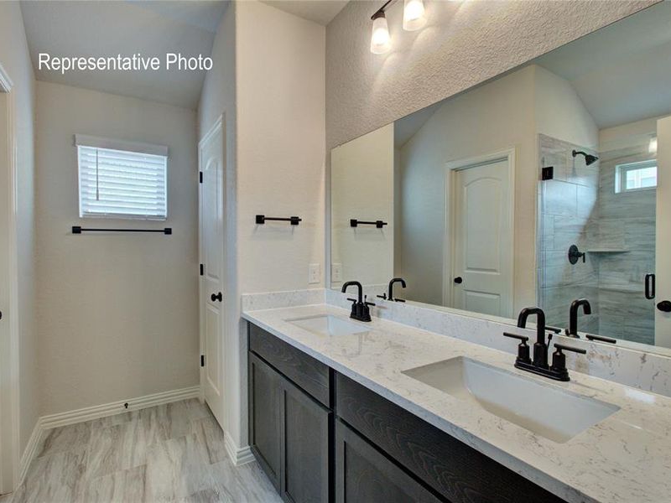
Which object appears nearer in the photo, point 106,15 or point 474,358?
point 474,358

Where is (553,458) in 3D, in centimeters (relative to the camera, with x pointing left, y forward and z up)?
(-40, 62, -38)

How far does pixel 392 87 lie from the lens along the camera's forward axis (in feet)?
5.71

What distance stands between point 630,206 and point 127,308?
2987 mm

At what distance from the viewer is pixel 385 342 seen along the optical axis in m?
1.38

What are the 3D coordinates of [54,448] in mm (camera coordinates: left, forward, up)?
(1777, 2096, -1245)

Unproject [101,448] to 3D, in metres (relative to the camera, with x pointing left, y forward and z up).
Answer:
(1.48, 2.11, -1.25)

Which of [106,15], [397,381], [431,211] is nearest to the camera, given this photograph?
[397,381]

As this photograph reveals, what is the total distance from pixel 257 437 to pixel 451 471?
1.39 m

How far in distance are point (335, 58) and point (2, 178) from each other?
1.94m

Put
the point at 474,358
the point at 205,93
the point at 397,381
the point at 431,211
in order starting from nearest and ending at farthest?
1. the point at 397,381
2. the point at 474,358
3. the point at 431,211
4. the point at 205,93

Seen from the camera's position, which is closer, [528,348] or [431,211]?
[528,348]

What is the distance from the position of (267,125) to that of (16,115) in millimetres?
1334

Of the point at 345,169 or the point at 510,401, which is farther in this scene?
the point at 345,169

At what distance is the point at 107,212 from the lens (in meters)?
2.47

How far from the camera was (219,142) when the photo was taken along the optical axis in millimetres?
2203

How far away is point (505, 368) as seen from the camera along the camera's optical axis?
1.08m

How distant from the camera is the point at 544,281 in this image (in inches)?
45.8

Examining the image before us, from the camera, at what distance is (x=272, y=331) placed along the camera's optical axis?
1.58 metres

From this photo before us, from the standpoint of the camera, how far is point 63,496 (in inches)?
66.7

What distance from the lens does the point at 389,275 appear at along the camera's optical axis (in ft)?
5.91

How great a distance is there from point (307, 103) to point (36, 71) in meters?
1.83

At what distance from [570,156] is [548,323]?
0.55 meters
